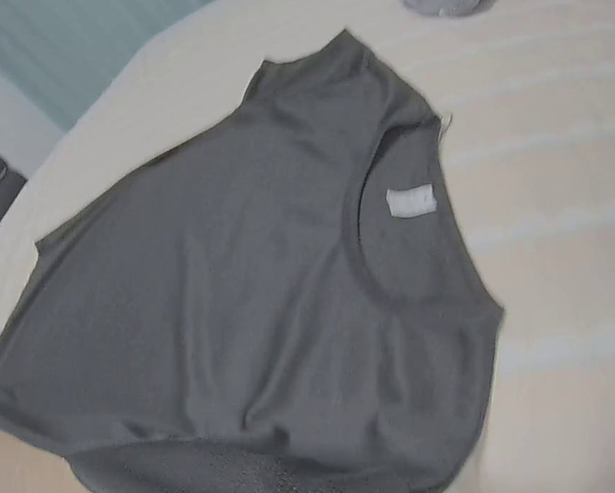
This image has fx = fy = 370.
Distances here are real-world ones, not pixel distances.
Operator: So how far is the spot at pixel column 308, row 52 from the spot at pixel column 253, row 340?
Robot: About 18 inches.
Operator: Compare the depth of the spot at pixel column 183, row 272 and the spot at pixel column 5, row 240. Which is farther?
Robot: I'd go with the spot at pixel column 5, row 240.
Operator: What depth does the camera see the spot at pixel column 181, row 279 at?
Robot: Looks like 12 inches.
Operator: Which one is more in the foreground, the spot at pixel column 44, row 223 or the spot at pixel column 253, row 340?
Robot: The spot at pixel column 253, row 340 is closer to the camera.
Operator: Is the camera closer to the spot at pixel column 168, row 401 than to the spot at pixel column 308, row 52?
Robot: yep
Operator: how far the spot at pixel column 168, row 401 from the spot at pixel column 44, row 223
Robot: Somewhere around 24 inches.
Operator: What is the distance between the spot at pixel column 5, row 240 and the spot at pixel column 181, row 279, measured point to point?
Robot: approx 29 inches
